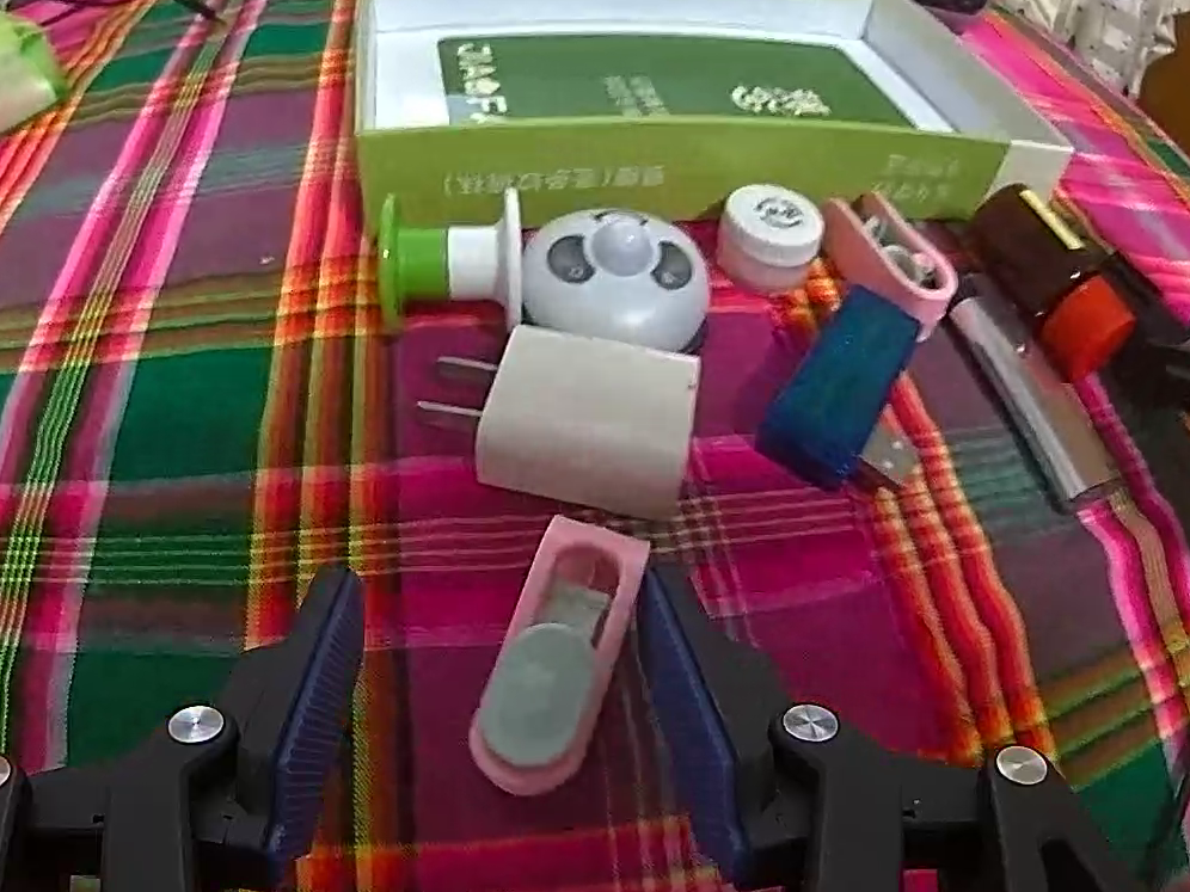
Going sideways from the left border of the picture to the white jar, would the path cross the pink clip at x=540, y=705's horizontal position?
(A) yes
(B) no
A
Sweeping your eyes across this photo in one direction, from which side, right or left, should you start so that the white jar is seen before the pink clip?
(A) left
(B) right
B
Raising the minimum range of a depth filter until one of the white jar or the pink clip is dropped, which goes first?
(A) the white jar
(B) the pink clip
B
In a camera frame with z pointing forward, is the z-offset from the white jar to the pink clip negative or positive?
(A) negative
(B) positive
A
